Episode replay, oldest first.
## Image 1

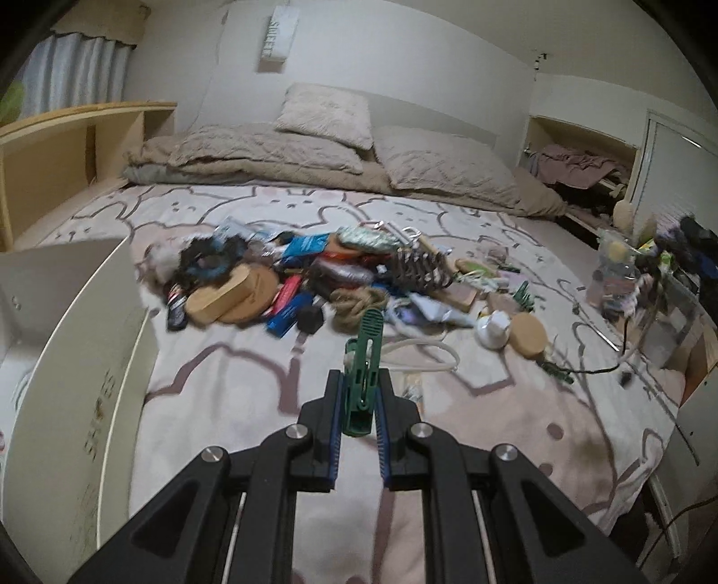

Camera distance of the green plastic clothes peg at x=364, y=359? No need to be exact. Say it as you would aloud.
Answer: one hundred eight millimetres
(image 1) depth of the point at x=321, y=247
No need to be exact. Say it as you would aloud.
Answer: four hundred twenty-one millimetres
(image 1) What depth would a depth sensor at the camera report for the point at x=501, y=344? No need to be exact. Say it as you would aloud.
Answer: three hundred thirty-two millimetres
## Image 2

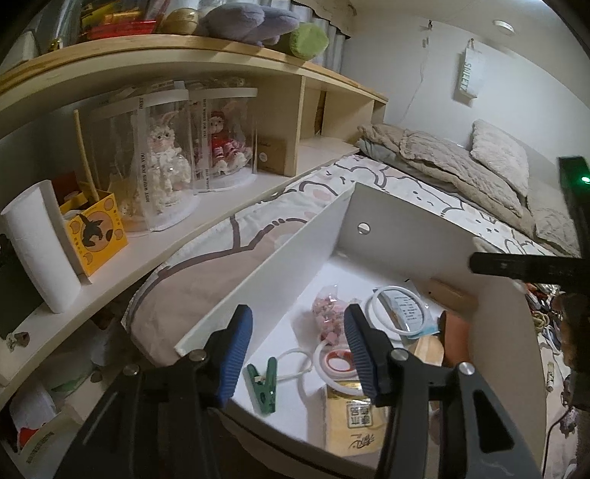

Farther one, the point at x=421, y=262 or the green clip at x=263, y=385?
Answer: the point at x=421, y=262
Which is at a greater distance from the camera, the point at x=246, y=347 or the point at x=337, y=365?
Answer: the point at x=337, y=365
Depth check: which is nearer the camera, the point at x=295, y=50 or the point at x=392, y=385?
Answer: the point at x=392, y=385
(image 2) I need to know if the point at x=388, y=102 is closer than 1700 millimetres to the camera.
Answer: yes
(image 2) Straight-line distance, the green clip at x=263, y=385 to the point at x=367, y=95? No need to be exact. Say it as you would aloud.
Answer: one thousand fourteen millimetres
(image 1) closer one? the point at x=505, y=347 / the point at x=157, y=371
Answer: the point at x=157, y=371
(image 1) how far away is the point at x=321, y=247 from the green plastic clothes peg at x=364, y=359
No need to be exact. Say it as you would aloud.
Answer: three hundred thirty-eight millimetres
